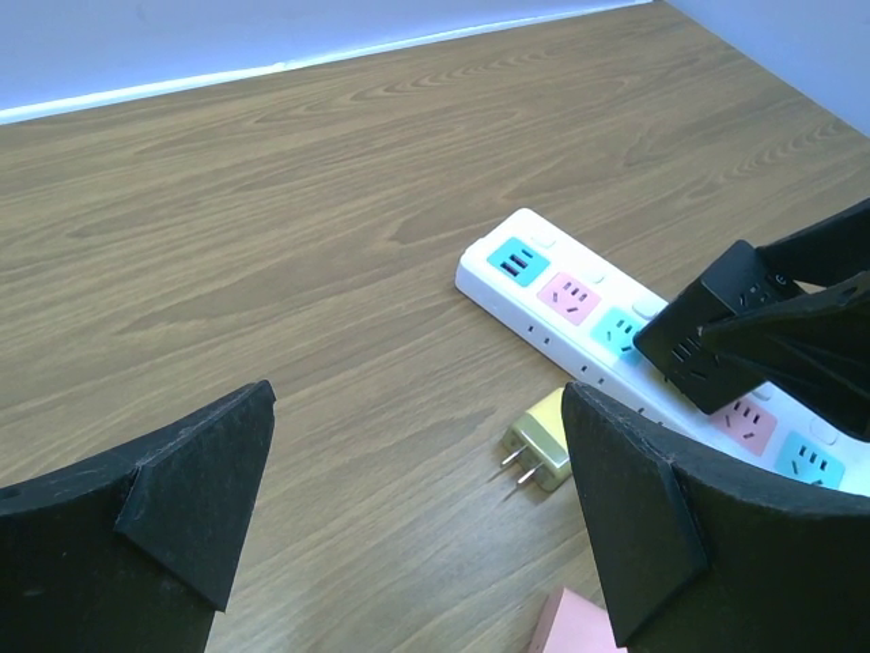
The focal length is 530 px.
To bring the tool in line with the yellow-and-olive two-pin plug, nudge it right.
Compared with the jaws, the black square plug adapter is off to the right.
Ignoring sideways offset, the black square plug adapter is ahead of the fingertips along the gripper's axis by 10.0 centimeters.
